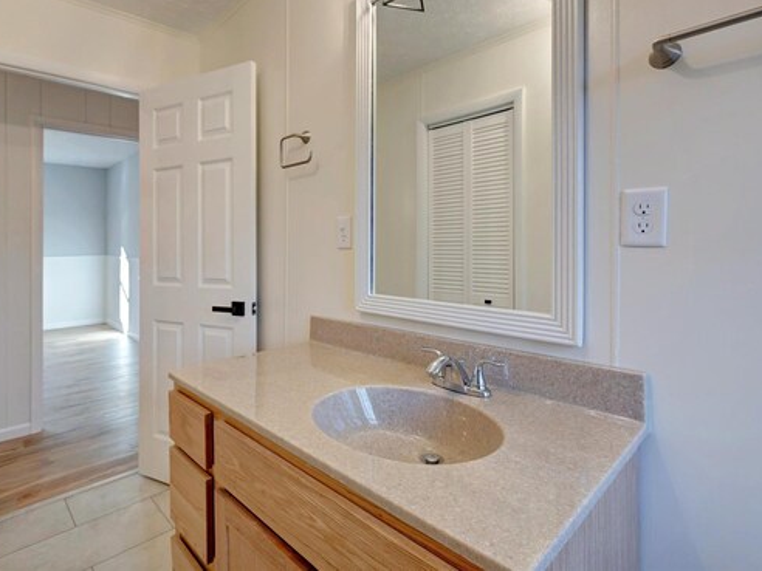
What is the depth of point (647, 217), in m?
0.836
